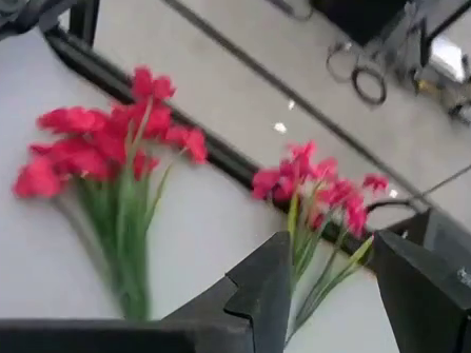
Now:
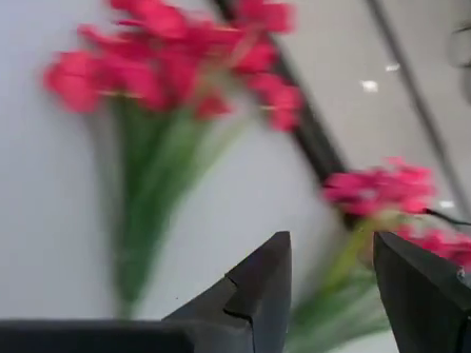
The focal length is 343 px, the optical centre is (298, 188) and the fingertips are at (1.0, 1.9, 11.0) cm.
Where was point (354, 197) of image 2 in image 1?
[275, 185]
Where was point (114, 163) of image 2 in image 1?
[88, 227]
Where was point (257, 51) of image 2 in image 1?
[157, 114]
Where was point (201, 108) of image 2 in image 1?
[137, 166]
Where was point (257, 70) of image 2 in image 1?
[166, 127]
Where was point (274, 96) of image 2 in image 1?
[184, 140]
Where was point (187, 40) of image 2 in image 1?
[108, 127]
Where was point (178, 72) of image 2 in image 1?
[111, 148]
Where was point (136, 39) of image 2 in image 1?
[72, 138]
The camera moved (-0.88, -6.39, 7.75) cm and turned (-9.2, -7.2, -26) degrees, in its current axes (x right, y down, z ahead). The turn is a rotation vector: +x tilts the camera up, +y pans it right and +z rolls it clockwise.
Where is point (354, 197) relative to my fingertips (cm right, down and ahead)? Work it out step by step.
In image 1: (275, 185)
Lens distortion: small
Without the rotation = (275, 185) rotated by (9.2, 7.2, 26) degrees = (333, 131)
Shift in y = 131 - 197 = -66 px
Pixels from centre = 131 - 188 = -57 px
Depth = (focal length × move down - pixels from centre × move ahead) / shift = (343 × (-6.39) - (-57) × 7.75) / (-66) = (-2191.77 - (-441.75)) / (-66) = -1750.02 / (-66) = 26.5 cm
Right of the camera = (x - centre x) × depth / focal length = (354 - 298) × 26.5 / 343 = 4.3 cm
Down from the camera = (y - centre y) × depth / focal length = (197 - 188) × 26.5 / 343 = 0.7 cm
Offset = (right, down, depth) - fingertips = (4.3, 0.7, 26.5) - (1.0, 1.9, 11.0) = (3.3, -1.2, 15.5) cm
Between the fingers? no
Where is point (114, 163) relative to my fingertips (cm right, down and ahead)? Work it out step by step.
In image 1: (88, 227)
Lens distortion: small
Without the rotation = (88, 227) rotated by (9.2, 7.2, 26) degrees = (155, 91)
Shift in y = 91 - 163 = -72 px
Pixels from centre = 91 - 188 = -97 px
Depth = (focal length × move down - pixels from centre × move ahead) / shift = (343 × (-6.39) - (-97) × 7.75) / (-72) = (-2191.77 - (-751.75)) / (-72) = -1440.02 / (-72) = 20.0 cm
Right of the camera ≈ -10.9 cm
Down from the camera ≈ -1.5 cm
Offset = (right, down, depth) - fingertips = (-10.9, -1.5, 20.0) - (1.0, 1.9, 11.0) = (-11.9, -3.4, 9.0) cm
Between the fingers? no
